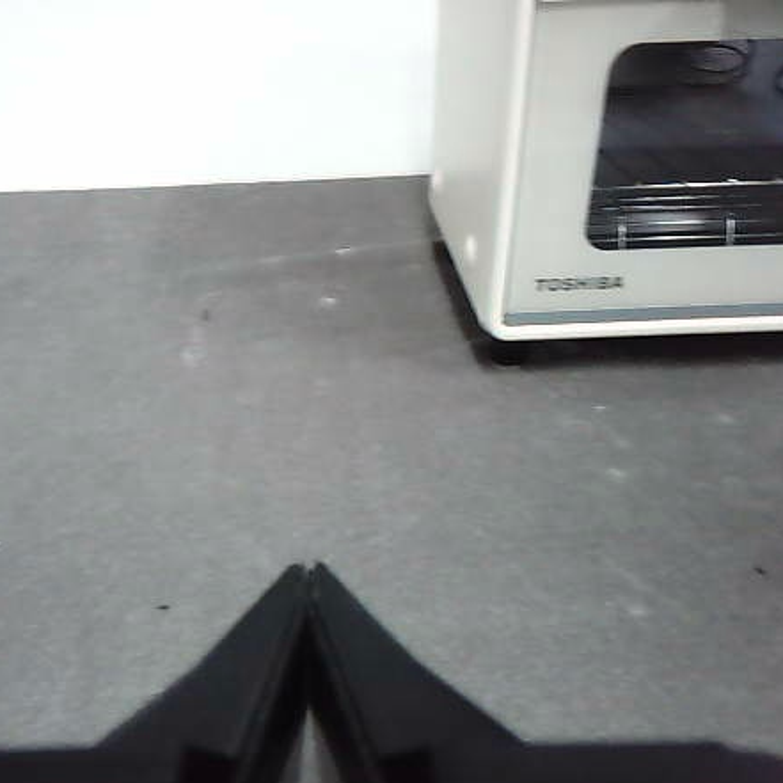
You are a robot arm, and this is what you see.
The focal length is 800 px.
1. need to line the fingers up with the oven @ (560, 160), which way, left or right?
right
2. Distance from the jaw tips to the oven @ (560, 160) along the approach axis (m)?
around 0.265 m
